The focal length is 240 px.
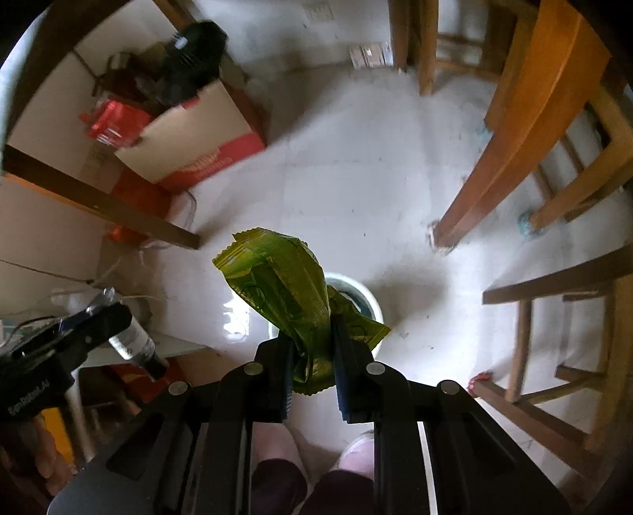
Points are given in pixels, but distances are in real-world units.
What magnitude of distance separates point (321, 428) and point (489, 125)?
0.913 metres

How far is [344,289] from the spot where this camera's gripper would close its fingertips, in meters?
0.295

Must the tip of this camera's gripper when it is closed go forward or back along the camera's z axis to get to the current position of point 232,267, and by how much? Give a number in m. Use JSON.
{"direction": "back", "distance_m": 0.028}

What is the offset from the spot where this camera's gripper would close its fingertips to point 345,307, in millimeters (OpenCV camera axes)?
(18, -12, 1)

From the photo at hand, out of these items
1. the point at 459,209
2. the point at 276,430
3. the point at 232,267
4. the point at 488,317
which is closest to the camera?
the point at 232,267

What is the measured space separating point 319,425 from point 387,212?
544 mm

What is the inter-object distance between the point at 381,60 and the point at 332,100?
284 mm

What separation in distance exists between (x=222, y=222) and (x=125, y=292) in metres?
0.498

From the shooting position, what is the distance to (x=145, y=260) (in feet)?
2.396

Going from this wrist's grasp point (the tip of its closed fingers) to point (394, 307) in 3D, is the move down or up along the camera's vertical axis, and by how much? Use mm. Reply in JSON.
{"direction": "down", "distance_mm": 65}

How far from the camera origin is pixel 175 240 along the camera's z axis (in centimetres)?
59.6

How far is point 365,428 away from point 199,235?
69.6 cm

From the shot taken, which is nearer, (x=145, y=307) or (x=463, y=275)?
(x=463, y=275)

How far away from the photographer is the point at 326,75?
2.308 ft

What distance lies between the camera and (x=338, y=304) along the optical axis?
13.0 cm

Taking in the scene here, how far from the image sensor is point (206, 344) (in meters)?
0.610

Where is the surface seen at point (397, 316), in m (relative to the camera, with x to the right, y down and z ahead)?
(0.194, 0.121, 0.508)

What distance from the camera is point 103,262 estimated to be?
71.1 cm

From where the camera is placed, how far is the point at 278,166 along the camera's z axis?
66.0cm

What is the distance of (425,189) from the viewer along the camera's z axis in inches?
21.41

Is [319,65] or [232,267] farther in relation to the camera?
[319,65]

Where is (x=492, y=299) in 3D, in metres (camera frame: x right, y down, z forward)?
(0.391, 0.080, 0.411)

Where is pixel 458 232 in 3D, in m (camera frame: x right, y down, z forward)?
(0.277, -0.055, 0.392)

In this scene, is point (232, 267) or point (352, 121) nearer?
point (232, 267)

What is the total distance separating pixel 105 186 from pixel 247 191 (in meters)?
0.521

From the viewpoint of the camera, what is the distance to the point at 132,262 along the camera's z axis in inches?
29.03

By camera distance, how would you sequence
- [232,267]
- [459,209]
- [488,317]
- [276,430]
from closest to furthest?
[232,267] < [459,209] < [488,317] < [276,430]
